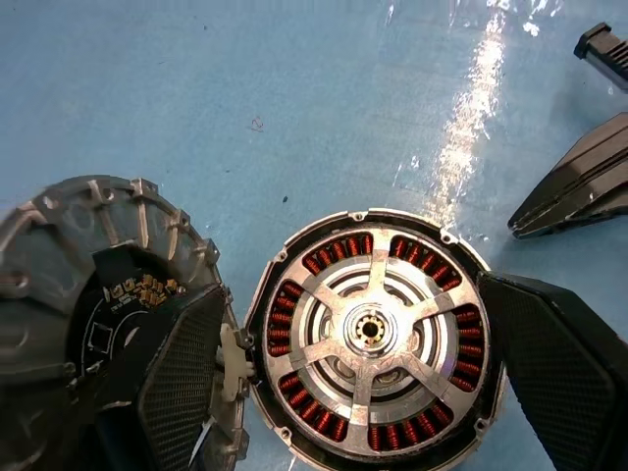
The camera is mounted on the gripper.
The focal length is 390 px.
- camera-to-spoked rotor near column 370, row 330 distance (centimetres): 13.4
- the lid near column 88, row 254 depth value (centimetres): 8.4
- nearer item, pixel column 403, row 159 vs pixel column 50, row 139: pixel column 403, row 159
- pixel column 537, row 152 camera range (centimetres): 20.4
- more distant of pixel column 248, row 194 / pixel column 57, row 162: pixel column 57, row 162
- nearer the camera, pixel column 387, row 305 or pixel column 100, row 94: pixel column 387, row 305
